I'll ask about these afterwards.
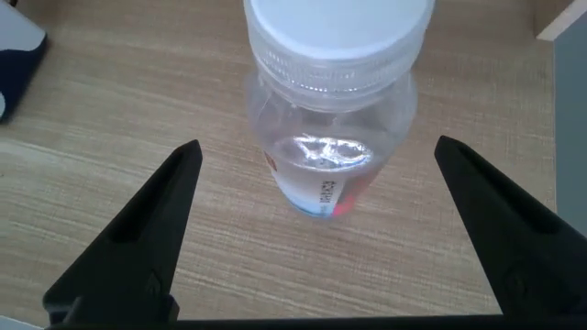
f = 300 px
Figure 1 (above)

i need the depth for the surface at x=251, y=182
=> Looks like 27.8 centimeters.
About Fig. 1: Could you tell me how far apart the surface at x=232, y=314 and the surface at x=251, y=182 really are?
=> They're about 11.1 centimeters apart.
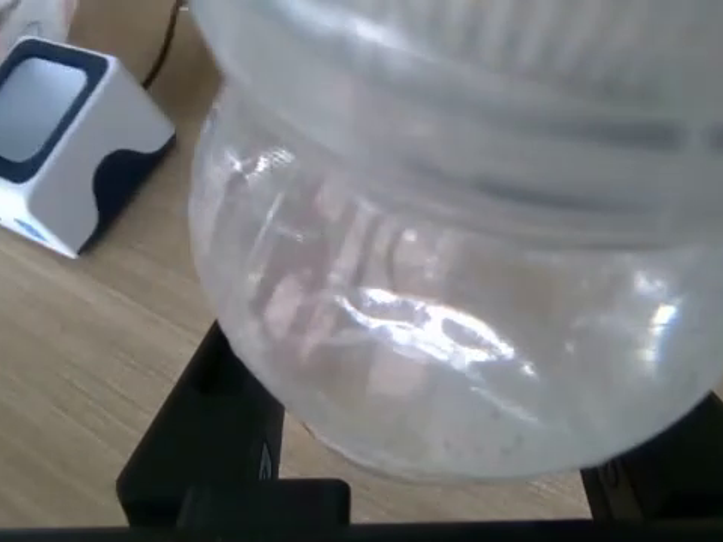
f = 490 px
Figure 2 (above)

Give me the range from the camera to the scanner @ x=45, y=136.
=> 29.8 centimeters or so.
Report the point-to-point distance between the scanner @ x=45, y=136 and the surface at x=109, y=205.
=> Straight line: 5.4 centimeters.
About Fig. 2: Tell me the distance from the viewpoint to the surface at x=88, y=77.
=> Approximately 30.6 centimeters.
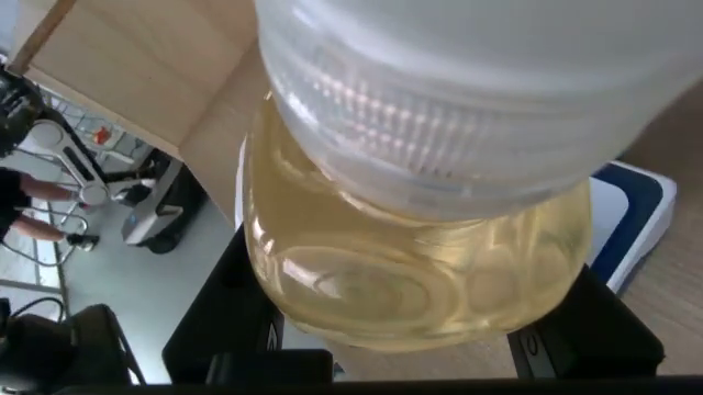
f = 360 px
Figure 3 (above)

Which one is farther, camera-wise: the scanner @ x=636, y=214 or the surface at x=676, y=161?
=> That would be the surface at x=676, y=161.
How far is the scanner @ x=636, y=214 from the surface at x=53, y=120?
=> Just about 175.0 centimeters.
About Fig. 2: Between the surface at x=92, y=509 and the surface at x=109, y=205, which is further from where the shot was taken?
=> The surface at x=109, y=205 sits farther back.
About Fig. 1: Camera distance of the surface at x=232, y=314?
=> Approximately 23.7 centimeters.
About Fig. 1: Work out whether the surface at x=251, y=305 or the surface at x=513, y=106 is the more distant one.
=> The surface at x=513, y=106 sits farther back.
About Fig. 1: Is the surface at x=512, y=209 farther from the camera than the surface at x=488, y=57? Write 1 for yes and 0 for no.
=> 0
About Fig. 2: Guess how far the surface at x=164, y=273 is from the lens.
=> 33.0 centimeters from the camera.
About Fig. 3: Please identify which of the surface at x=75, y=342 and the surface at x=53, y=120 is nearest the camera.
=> Pretty sure it's the surface at x=75, y=342.
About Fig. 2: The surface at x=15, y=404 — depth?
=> I'd say 29.3 centimeters.
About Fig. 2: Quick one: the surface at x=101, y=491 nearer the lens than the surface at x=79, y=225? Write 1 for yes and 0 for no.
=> 1
